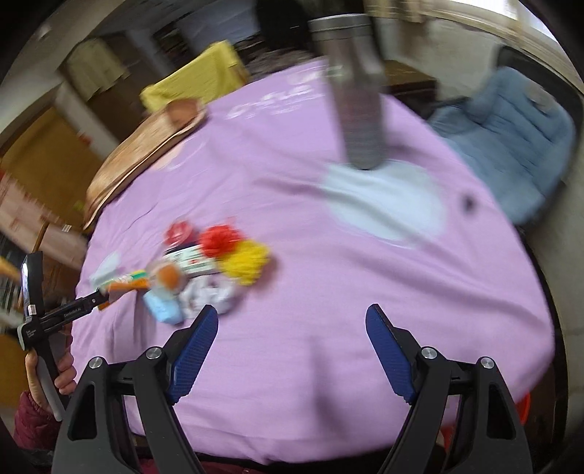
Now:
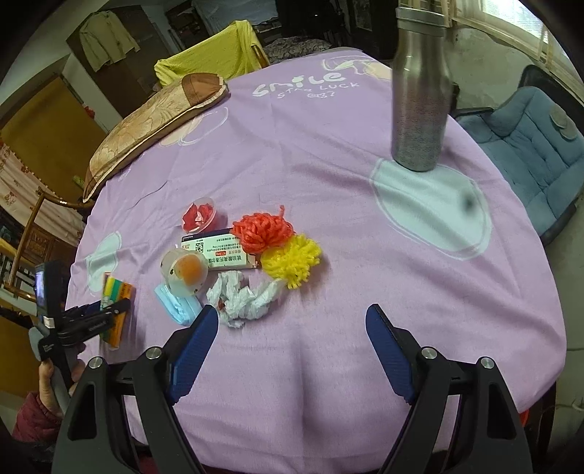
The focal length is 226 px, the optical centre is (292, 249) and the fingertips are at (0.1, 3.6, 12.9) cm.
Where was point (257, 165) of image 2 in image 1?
[227, 183]
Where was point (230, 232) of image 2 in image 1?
[200, 243]
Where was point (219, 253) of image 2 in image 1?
[193, 261]
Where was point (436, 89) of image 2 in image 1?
[365, 88]
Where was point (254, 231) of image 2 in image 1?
[210, 240]
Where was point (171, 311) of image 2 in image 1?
[155, 312]
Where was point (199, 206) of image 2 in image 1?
[178, 223]
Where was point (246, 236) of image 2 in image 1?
[205, 244]
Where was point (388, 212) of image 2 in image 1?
[333, 211]
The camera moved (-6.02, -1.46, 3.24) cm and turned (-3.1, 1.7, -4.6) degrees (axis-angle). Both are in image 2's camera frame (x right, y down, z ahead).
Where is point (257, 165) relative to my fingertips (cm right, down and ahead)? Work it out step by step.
Same point in image 1: (227, 183)
Lens distortion: too large to triangulate
Depth by eye: about 32.6 cm
Right of the camera: about -5.3 cm
Down from the camera: about -12.9 cm
From the fingertips = (right, down, depth) - fingertips = (-5.3, -12.9, 32.6) - (0.1, 3.6, 12.9) = (-5.4, -16.5, 19.7) cm
Would closing now pinch that exact spot? no
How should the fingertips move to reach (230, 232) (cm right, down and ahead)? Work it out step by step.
Same point in image 1: (200, 243)
Lens distortion: too large to triangulate
Depth by eye: about 23.4 cm
Right of the camera: about -6.6 cm
Down from the camera: about -1.8 cm
From the fingertips = (right, down, depth) - fingertips = (-6.6, -1.8, 23.4) - (0.1, 3.6, 12.9) = (-6.7, -5.4, 10.5) cm
Would closing now pinch that exact spot? no
